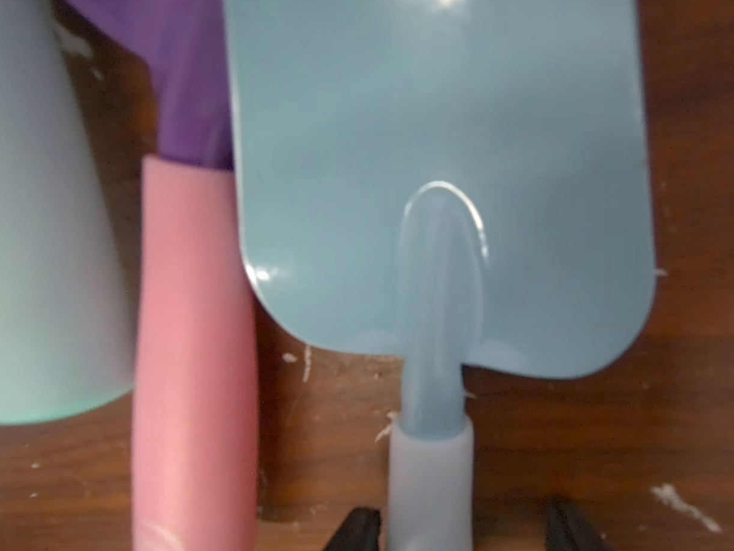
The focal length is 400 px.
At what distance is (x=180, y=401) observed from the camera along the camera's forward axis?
0.299 ft

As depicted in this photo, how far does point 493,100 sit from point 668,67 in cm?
3.0

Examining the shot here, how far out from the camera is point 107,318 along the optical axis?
0.308 feet

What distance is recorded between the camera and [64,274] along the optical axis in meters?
0.091

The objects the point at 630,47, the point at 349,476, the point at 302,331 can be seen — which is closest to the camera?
the point at 630,47

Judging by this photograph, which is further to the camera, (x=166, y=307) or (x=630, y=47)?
(x=166, y=307)

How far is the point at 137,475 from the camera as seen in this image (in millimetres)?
97

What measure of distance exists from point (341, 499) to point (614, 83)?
0.110 metres

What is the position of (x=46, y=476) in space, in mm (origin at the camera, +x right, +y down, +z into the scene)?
(-110, 66, 163)

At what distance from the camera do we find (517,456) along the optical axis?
0.087 metres

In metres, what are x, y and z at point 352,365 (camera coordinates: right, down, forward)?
(-0.003, 0.020, 0.099)

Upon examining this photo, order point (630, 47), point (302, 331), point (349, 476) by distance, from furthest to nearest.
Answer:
point (349, 476) → point (302, 331) → point (630, 47)

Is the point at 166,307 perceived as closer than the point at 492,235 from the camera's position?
No

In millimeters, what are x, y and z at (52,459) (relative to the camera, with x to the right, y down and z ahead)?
(-104, 59, 158)

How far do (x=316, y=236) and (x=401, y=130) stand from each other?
23mm

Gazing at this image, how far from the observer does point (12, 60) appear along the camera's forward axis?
0.289ft

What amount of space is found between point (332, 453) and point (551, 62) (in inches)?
3.79

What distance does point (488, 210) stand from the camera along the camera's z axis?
0.067 m

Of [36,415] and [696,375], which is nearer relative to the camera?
[696,375]

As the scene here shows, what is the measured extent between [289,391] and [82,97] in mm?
78

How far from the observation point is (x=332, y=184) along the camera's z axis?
75 millimetres

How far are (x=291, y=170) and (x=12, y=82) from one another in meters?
0.052

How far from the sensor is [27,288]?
0.298 ft
